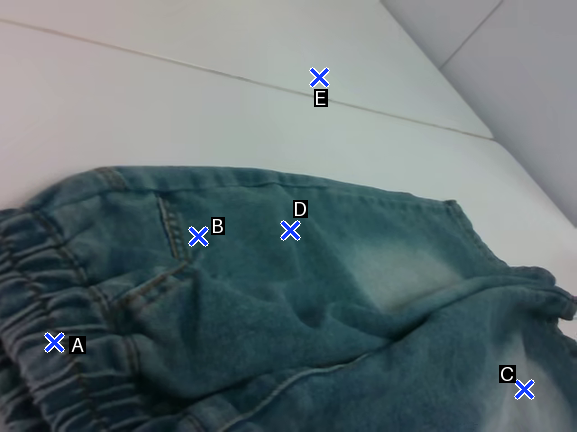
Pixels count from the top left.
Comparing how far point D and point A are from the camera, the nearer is point A.
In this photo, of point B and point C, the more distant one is point C.
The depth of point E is 61.1 cm.
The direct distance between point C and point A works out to 32.3 cm.
